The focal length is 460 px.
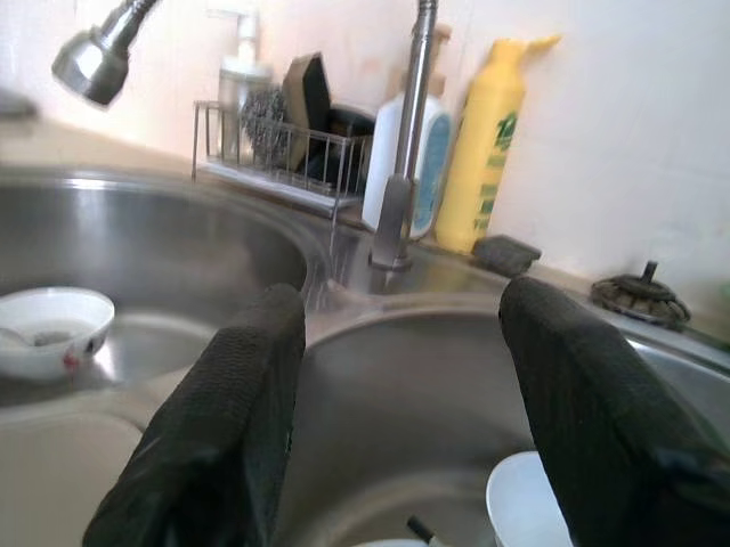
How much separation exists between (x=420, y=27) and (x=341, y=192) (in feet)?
0.59

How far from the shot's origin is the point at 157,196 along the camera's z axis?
1.635 ft

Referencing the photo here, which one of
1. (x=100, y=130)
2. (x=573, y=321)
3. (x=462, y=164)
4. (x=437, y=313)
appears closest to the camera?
(x=573, y=321)

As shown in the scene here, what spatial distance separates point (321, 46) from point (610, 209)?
0.34 meters

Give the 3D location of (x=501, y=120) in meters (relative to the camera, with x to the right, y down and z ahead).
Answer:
(0.118, -0.129, 0.403)

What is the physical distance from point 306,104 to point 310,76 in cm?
2.6

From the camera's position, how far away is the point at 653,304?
0.38 m

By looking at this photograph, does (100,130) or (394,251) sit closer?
(394,251)

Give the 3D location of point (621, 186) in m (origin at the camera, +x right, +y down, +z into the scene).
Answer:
(0.228, -0.073, 0.413)

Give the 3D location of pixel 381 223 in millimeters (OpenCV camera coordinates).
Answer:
(12, -34, 361)

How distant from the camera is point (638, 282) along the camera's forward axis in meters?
0.39

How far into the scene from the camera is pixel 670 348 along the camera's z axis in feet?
1.14

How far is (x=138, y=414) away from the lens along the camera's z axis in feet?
0.65

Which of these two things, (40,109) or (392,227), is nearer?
(392,227)

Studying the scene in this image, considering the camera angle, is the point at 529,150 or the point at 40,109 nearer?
the point at 529,150

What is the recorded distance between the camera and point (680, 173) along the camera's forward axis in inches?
15.45

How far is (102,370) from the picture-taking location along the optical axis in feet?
1.46

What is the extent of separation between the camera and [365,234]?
0.46m

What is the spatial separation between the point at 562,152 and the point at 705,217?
129 mm

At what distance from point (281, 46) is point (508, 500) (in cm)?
50.0

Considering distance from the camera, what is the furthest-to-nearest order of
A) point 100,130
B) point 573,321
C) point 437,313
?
point 100,130, point 437,313, point 573,321

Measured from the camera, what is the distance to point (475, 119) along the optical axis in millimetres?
407

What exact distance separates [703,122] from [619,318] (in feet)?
0.57
